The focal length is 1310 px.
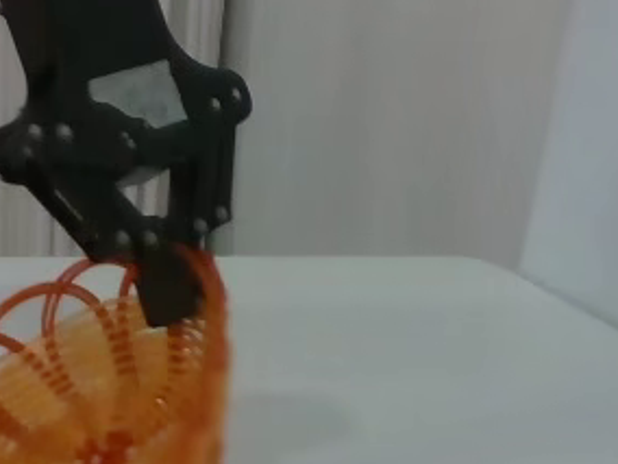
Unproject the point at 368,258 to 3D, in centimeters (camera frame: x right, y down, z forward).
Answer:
(3.9, 1.7, 87.0)

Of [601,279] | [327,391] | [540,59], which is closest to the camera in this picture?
[327,391]

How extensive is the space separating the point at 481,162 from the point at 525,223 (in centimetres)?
13.4

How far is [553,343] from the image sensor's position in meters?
0.739

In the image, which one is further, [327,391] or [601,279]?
[601,279]

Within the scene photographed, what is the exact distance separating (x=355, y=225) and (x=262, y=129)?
310 millimetres

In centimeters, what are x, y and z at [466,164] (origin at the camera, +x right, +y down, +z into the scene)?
(12.1, -5.2, 104.7)

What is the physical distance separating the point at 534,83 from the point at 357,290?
0.246 metres

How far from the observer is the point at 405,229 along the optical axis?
1.148 meters

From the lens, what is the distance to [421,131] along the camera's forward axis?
1.128 m

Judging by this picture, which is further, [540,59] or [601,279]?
[540,59]

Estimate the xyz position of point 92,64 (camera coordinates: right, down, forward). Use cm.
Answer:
(-6.4, -4.9, 38.8)

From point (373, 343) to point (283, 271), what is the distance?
0.130 metres

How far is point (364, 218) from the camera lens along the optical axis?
1.236 m

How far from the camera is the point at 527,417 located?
2.037 ft

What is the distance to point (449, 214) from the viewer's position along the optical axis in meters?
1.072

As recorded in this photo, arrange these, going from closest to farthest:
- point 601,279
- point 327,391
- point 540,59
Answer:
point 327,391 < point 601,279 < point 540,59

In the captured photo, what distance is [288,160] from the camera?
1.447m

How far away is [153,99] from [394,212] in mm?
785

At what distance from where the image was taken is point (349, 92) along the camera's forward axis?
1.291m

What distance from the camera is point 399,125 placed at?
117.3cm

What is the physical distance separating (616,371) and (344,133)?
62.7 centimetres
